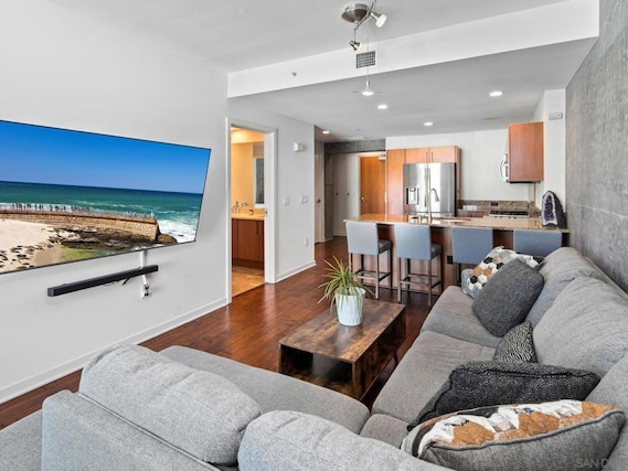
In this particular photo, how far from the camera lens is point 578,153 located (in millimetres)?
3244

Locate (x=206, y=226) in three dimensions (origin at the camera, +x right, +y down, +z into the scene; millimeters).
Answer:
(-1129, -93, 4152)

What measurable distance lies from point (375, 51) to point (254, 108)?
6.08 ft

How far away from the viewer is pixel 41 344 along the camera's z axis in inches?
106

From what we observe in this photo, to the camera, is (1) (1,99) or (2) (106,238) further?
(2) (106,238)

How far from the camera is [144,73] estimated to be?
3.34m

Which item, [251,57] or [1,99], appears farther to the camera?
[251,57]

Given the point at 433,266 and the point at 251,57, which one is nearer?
the point at 251,57

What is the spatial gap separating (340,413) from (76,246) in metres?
2.29

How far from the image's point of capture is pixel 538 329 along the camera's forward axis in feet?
6.10

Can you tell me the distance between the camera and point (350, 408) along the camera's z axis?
1.56 m

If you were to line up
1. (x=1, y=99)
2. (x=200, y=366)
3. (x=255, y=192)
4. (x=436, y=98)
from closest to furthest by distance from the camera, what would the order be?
(x=200, y=366)
(x=1, y=99)
(x=436, y=98)
(x=255, y=192)

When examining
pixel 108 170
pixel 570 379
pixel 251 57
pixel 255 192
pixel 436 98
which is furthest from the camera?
pixel 255 192

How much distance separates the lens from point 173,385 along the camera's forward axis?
0.98 m

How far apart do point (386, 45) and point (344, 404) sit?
115 inches

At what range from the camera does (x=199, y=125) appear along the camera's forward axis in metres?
3.93

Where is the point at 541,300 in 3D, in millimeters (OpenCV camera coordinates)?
(1291, 370, 2252)

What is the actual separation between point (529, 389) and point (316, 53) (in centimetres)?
336

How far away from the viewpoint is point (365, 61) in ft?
11.1

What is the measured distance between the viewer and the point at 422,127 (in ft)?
22.2

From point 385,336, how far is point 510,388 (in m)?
1.63

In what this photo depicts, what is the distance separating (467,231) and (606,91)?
2.00m

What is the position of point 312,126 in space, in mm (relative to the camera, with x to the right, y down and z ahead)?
(-19, -1725, 6230)
